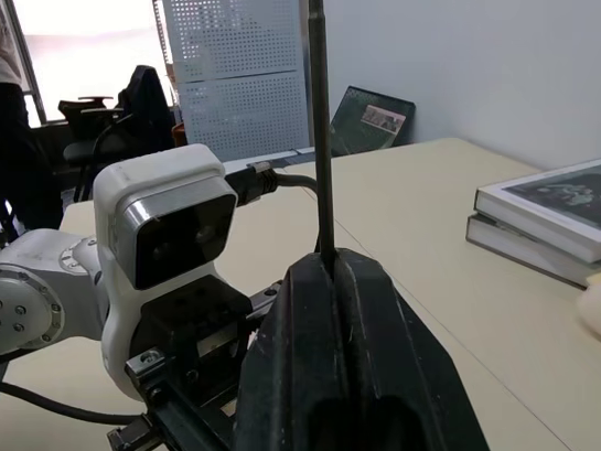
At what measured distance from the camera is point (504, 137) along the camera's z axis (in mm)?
758

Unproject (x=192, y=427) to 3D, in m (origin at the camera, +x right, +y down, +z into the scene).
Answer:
(-0.036, 0.067, 0.144)

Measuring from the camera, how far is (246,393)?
0.062m

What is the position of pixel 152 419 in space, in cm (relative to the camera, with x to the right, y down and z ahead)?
(-5.2, 6.9, 15.3)

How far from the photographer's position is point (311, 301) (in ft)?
0.246

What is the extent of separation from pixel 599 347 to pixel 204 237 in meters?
0.360

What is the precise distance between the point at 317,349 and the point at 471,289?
422mm

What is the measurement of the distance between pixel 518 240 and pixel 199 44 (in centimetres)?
113.2

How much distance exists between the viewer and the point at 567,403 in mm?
319

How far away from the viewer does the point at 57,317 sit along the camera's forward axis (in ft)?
0.745

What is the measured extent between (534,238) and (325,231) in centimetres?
43.5

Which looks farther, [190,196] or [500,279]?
[500,279]

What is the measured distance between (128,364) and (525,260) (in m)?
0.440

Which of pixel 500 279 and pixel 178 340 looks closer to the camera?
pixel 178 340

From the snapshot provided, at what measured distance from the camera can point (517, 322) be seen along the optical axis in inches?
15.70

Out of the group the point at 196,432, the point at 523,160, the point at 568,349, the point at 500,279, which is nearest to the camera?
the point at 196,432

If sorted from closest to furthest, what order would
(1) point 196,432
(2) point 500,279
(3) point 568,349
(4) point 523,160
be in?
(1) point 196,432 < (3) point 568,349 < (2) point 500,279 < (4) point 523,160

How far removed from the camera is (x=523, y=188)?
50.4cm

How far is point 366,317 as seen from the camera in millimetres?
70

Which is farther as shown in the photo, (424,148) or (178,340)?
(424,148)

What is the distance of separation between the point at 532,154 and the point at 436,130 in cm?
23.6

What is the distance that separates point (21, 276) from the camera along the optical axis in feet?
0.714

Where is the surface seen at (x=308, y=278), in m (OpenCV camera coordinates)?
(0.001, 0.010, 0.081)
